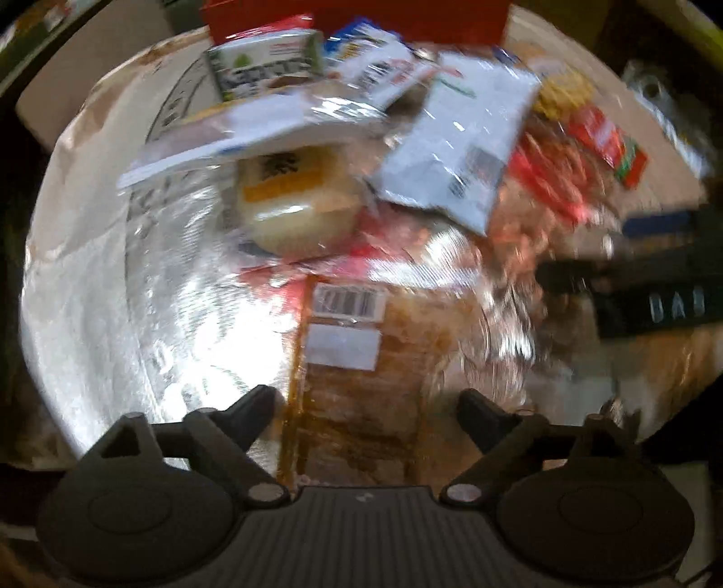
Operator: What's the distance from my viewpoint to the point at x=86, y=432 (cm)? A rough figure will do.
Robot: About 14cm from the camera.
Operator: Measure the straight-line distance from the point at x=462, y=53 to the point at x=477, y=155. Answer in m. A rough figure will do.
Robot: Roughly 0.18m in a straight line.
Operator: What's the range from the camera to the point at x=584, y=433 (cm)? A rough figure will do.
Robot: Around 8cm.
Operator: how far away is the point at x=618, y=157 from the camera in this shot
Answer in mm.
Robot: 183mm from the camera.
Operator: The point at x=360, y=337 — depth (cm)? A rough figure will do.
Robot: Roughly 16cm from the viewpoint.
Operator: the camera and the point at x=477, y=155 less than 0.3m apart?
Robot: Yes.
